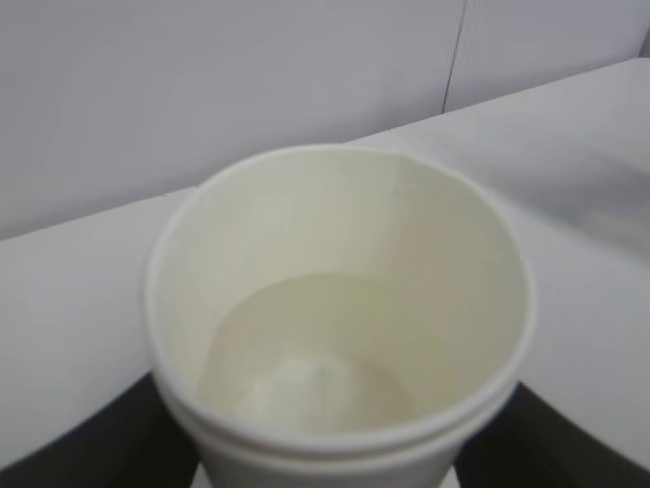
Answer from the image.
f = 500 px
Does the point at <298, 164> lie farther from the camera than the point at <61, 427>?
No.
Find out if the point at <254, 113> is farther than 20 cm from the camera
Yes.
Tell which is farther away: the point at <401, 272> or the point at <105, 303>.
The point at <105, 303>.
From the camera, how far is the point at <578, 63>?
61.5 cm.
